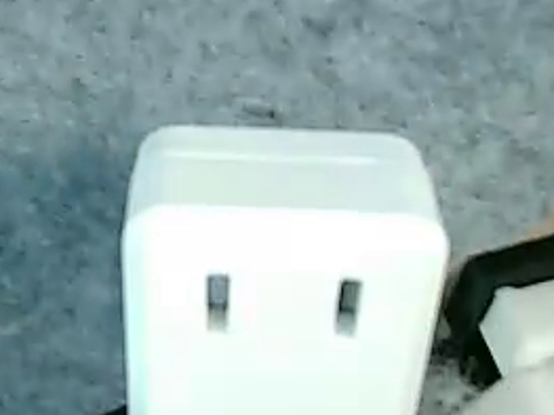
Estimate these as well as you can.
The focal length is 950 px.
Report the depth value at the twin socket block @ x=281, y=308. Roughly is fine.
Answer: 10 cm
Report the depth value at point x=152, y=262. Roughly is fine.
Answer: 10 cm
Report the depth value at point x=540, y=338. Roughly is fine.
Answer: 15 cm
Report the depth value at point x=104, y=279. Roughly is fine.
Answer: 16 cm
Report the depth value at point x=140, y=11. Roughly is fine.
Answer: 15 cm
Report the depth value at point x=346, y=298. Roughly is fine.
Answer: 10 cm
